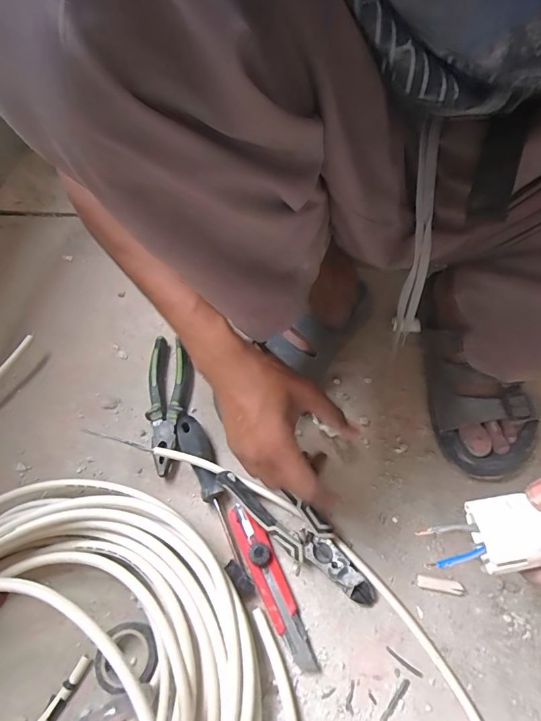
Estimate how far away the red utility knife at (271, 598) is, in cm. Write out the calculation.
Opposite edges: (237, 503), (308, 673)
Physical span parallel to the image plane ≈ 18.4 cm
Span in the image = √((308 − 237)² + (673 − 503)²) = 184 px
Focal length ≈ 410 px
Depth = focal length × physical span ÷ span in the image = 410 × 18.4 ÷ 184 = 41.0 cm
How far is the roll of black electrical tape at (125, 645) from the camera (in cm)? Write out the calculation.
Opposite edges: (122, 623), (121, 694)
Physical span parallel to the image plane ≈ 6.7 cm
Span in the image = √((122 − 121)² + (694 − 623)²) = 71 px
Depth = focal length × physical span ÷ span in the image = 410 × 6.7 ÷ 71 = 38.7 cm
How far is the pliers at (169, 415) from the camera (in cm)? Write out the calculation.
Opposite edges: (175, 339), (166, 477)
Physical span parallel to the image plane ≈ 17.6 cm
Span in the image = √((175 − 166)² + (477 − 339)²) = 138 px
Depth = focal length × physical span ÷ span in the image = 410 × 17.6 ÷ 138 = 52.3 cm
